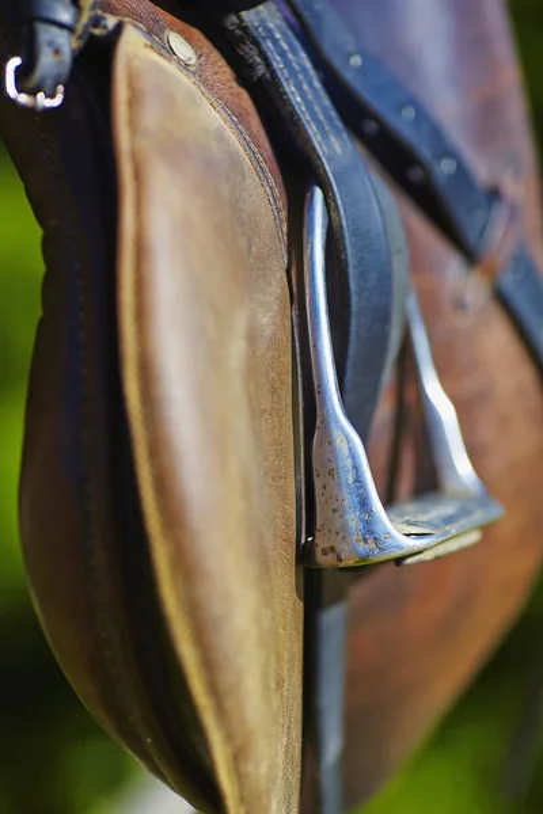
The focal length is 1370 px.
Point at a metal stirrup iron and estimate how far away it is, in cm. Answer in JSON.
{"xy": [349, 459], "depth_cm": 48.7}
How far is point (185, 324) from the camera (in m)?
0.420
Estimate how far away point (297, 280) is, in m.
0.499
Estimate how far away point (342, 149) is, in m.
0.527
